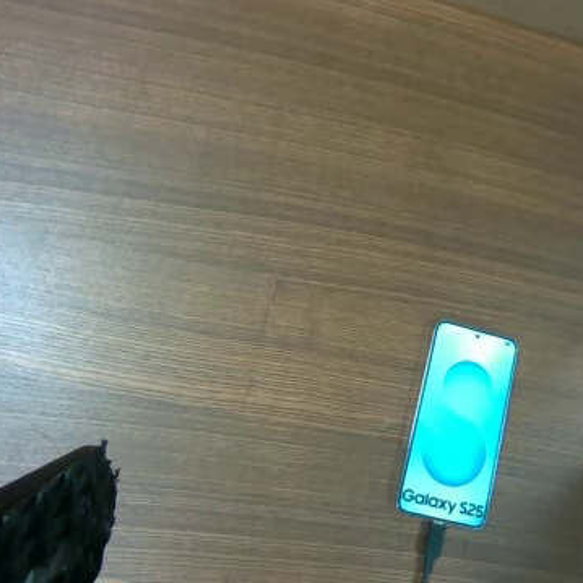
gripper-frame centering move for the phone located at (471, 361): 80 millimeters right; 159 millimeters down
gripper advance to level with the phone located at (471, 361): 278 millimeters
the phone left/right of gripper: right
